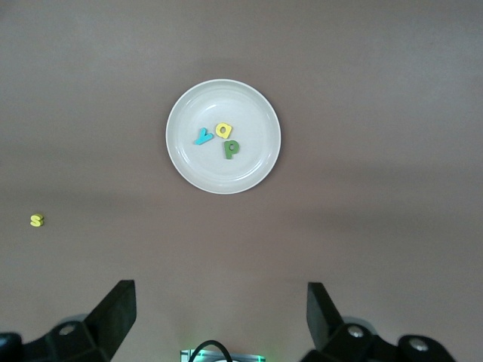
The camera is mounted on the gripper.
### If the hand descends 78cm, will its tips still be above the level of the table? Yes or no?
no

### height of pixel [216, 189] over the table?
approximately 1.9cm

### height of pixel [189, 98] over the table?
approximately 1.5cm

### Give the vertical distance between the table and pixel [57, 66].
approximately 0.0cm

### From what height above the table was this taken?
approximately 52.6cm

